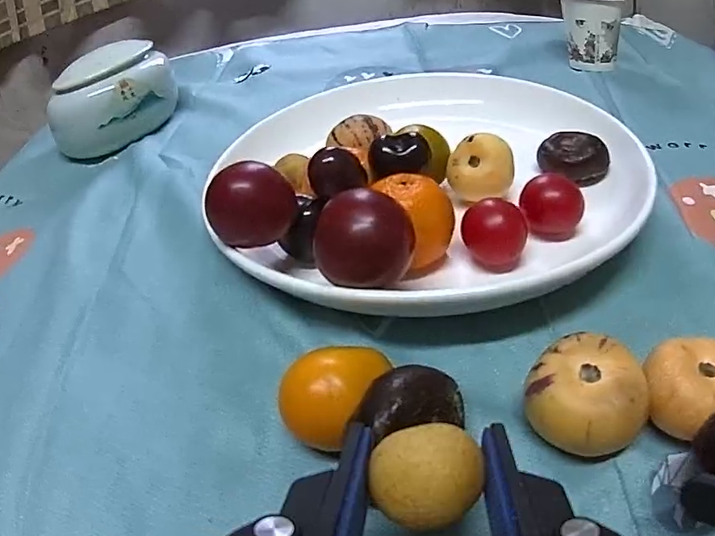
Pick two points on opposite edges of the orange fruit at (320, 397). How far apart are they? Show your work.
Real size ≈ 3.7 cm
Edges: (295, 438), (352, 346)
Size in the image = √((352 - 295)² + (438 - 346)²) = 108 px
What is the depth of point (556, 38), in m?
0.53
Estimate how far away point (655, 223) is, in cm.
26.4
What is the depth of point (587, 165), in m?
0.27
